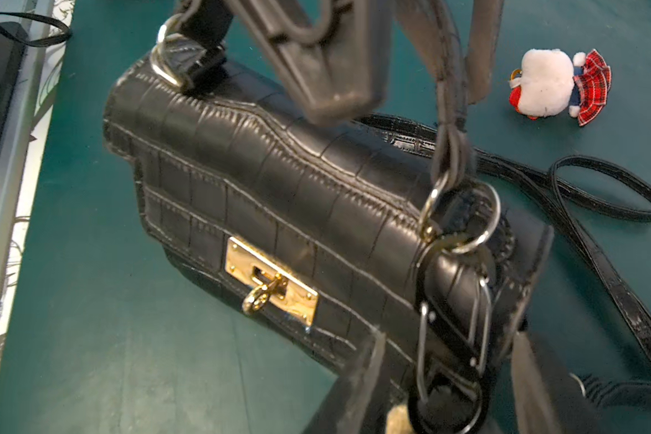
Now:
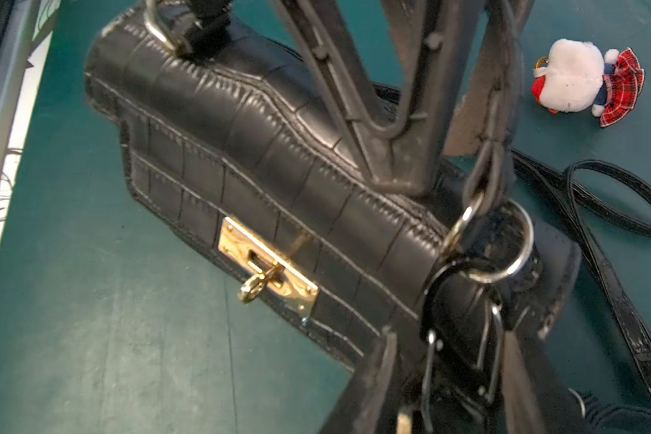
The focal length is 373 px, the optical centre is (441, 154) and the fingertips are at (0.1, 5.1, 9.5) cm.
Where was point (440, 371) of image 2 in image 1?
[434, 356]
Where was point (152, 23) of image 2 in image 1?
[160, 67]
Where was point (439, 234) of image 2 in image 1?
[418, 221]
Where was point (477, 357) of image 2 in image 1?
[468, 331]
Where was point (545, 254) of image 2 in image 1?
[519, 231]
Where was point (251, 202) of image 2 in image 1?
[252, 217]
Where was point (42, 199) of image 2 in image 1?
[53, 259]
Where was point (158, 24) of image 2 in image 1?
[166, 66]
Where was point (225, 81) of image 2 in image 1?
[223, 110]
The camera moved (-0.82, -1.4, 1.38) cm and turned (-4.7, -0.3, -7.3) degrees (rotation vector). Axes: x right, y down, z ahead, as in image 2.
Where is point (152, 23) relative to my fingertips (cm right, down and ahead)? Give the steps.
Match in image 1: (160, 67)
Lens distortion: small, but non-square pixels can throw off triangulation
Depth by eye ≈ 13.3 cm
Right of the camera ≈ -10.4 cm
Down from the camera ≈ -4.4 cm
Offset = (right, down, depth) - fingertips = (-10.4, -4.4, 13.3) - (0.1, 5.1, 9.5) = (-10.5, -9.5, 3.8) cm
Is that point where the fingertips would close? no
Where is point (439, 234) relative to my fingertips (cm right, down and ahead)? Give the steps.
Match in image 1: (418, 221)
Lens distortion: small
Without the rotation = (418, 221) rotated by (4.7, 0.3, 7.3) degrees = (414, 187)
Parallax in y = 187 - 234 = -47 px
Pixels from centre = 187 - 154 = 33 px
Depth = (focal length · move down - pixels from centre · move ahead) / parallax = (373 · (-1.4) - 33 · 1.38) / (-47) = (-522.2 - 45.54) / (-47) = -567.74 / (-47) = 12.1 cm
Right of the camera ≈ -0.1 cm
Down from the camera ≈ 2.4 cm
Offset = (right, down, depth) - fingertips = (-0.1, 2.4, 12.1) - (0.1, 5.1, 9.5) = (-0.2, -2.7, 2.6) cm
Is that point where the fingertips would close? no
